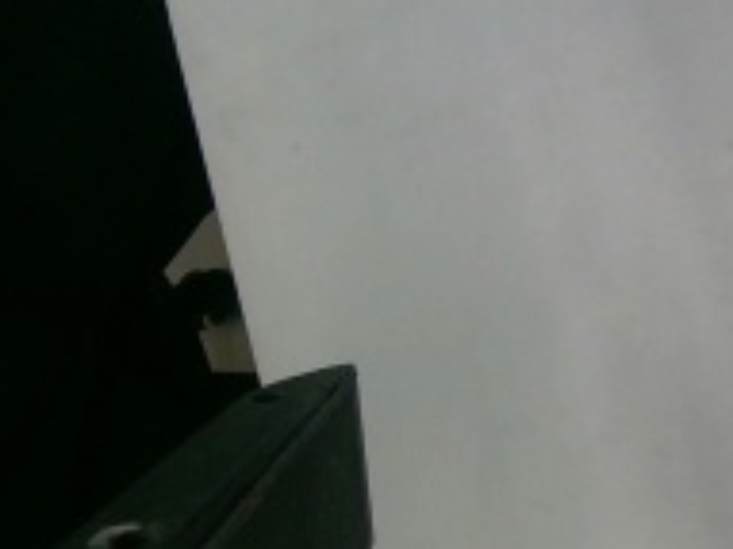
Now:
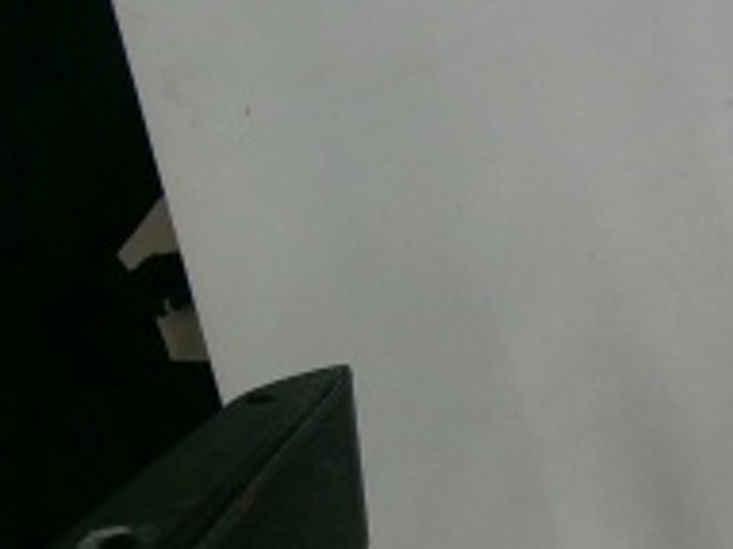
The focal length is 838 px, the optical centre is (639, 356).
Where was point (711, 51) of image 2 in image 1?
[717, 95]
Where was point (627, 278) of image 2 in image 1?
[637, 302]
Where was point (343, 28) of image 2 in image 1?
[383, 73]
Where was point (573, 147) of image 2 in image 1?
[590, 182]
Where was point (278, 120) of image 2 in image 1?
[323, 156]
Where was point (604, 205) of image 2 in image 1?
[617, 235]
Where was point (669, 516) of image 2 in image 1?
[673, 521]
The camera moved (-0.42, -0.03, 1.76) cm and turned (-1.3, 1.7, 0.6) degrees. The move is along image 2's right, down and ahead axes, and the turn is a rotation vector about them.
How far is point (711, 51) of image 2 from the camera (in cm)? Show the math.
Match in image 1: (717, 95)
Lens distortion: small
Without the rotation = (717, 95) rotated by (1.3, -1.7, -0.6) degrees = (690, 74)
Disparity in y = 74 - 51 = 23 px
Pixels from centre = 74 - 356 = -282 px
Depth = (focal length × move down - pixels from centre × move ahead) / disparity = (838 × (-0.03) - (-282) × 1.76) / 23 = (-25.14 - (-496.32)) / 23 = 471.18 / 23 = 20.5 cm
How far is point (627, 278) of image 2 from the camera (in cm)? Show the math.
Match in image 1: (637, 302)
Lens distortion: small
Without the rotation = (637, 302) rotated by (1.3, -1.7, -0.6) degrees = (611, 283)
Disparity in x = 611 - 627 = -16 px
Pixels from centre = 611 - 639 = -28 px
Depth = (focal length × move right - pixels from centre × move ahead) / disparity = (838 × (-0.42) - (-28) × 1.76) / (-16) = (-351.96 - (-49.28)) / (-16) = -302.68 / (-16) = 18.9 cm
